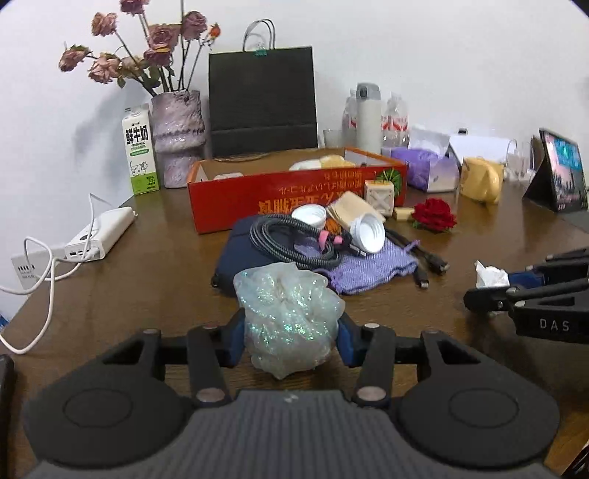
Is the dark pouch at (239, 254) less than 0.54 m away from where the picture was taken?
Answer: yes
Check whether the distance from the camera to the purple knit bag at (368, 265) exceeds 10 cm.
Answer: yes
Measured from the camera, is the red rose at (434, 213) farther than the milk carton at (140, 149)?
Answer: no
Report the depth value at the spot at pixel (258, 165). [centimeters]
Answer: 54.2
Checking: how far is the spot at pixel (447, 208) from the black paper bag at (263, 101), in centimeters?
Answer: 46.5
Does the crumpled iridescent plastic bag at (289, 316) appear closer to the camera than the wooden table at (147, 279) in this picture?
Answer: yes
